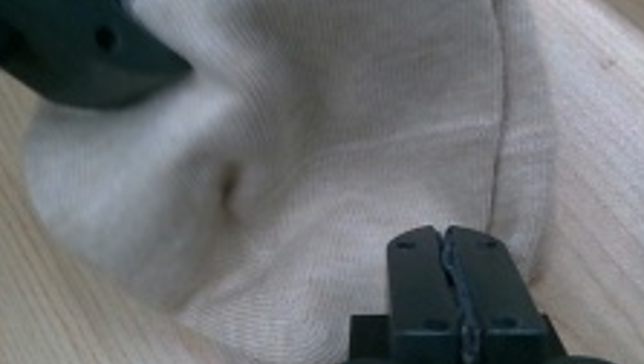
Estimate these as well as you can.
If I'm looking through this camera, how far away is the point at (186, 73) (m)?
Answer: 0.093 m
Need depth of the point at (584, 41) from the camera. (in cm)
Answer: 13.0 cm
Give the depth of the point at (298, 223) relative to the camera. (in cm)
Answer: 10.5 cm
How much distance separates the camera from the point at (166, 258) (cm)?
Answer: 10.6 cm
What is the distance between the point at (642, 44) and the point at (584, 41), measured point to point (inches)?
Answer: 0.5 in
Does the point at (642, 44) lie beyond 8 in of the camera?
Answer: nope
